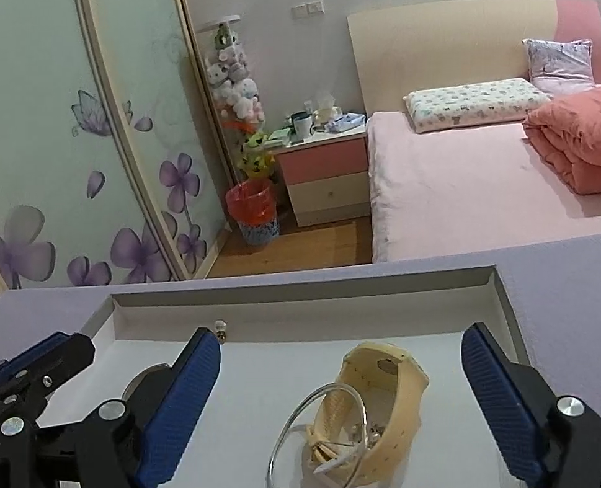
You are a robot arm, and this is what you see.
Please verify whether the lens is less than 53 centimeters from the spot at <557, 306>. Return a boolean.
true

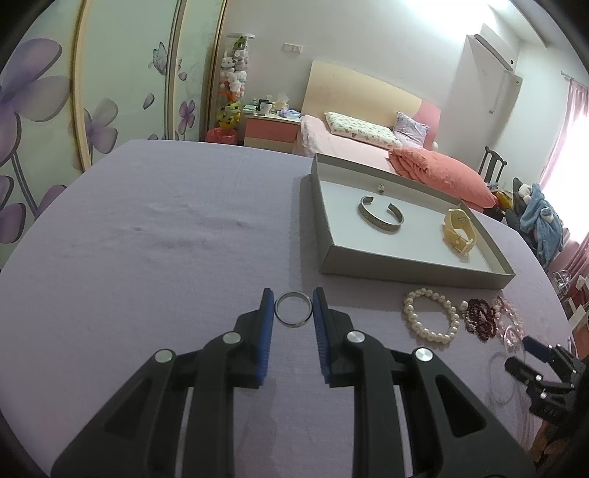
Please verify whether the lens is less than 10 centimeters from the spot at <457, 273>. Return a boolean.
false

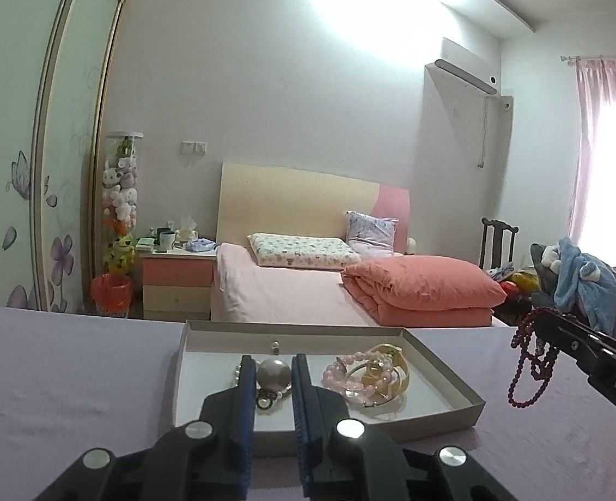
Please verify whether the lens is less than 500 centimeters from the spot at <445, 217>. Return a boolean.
true

